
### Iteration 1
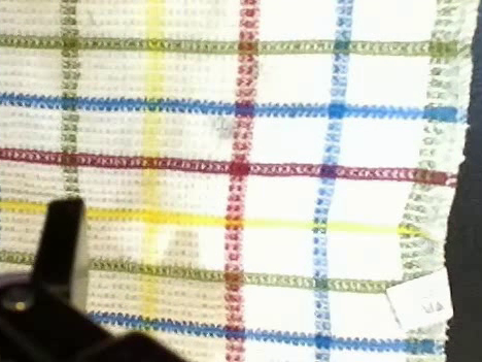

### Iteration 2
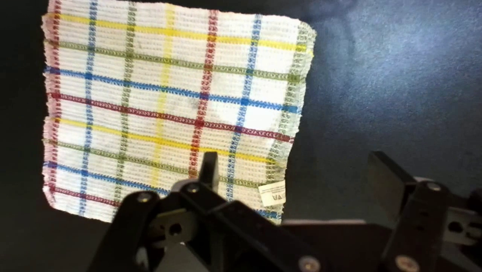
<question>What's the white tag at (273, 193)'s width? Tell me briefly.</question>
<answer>Approximately 1.1in.</answer>
